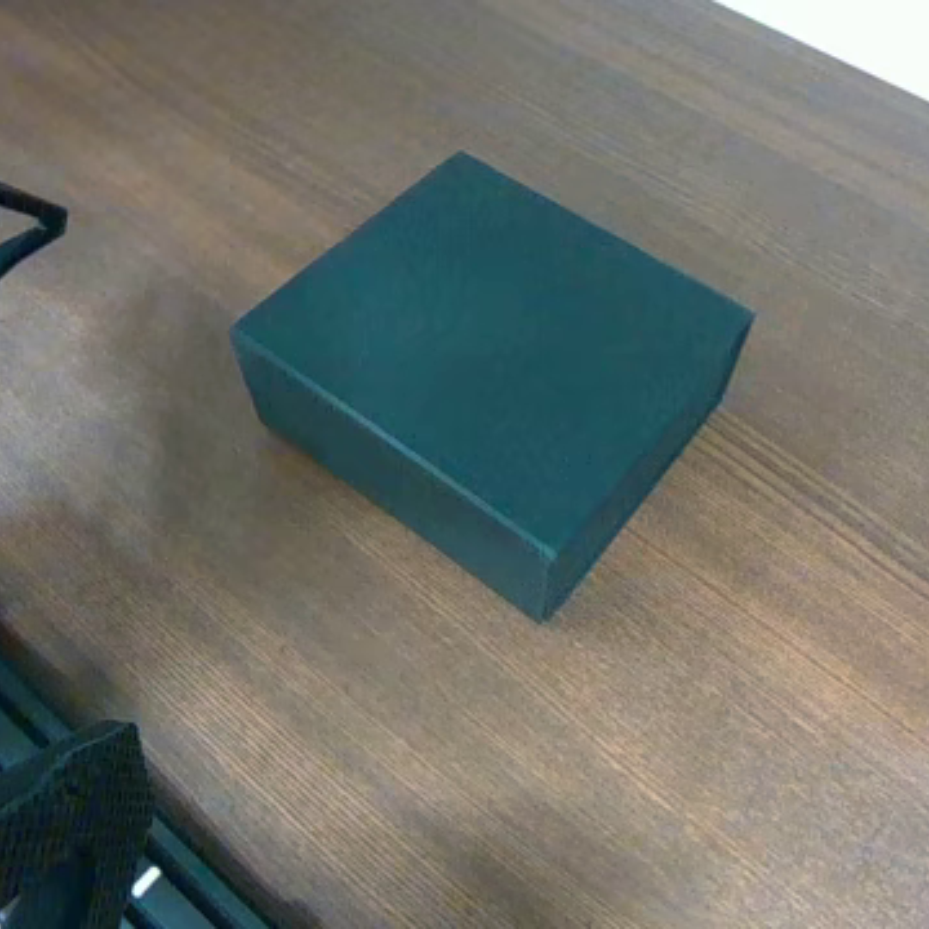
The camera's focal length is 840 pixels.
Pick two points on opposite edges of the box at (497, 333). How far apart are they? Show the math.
Actual size ≈ 19.2 cm
Edge pixels: (375, 503), (580, 221)
Apparent size = √((580 - 375)² + (503 - 221)²) = 349 px
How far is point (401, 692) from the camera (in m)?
0.411
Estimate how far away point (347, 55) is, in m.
0.676
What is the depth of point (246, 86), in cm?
64.6
